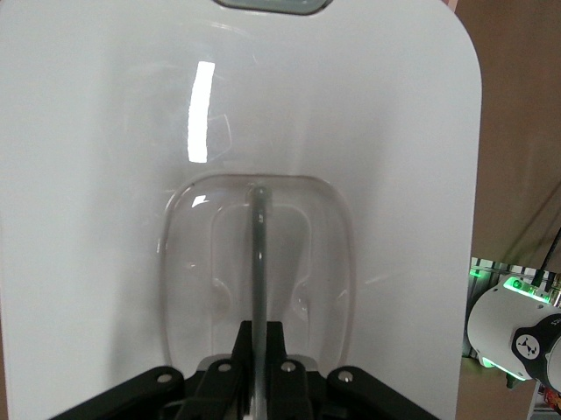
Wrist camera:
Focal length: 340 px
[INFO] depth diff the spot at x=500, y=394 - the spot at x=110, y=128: 531 mm
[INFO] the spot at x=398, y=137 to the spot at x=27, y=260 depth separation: 36 mm
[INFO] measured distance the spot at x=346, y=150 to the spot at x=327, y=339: 113 mm
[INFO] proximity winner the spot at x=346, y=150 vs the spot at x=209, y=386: the spot at x=209, y=386
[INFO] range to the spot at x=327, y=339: 205 mm
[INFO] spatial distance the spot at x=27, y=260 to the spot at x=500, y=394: 868 mm
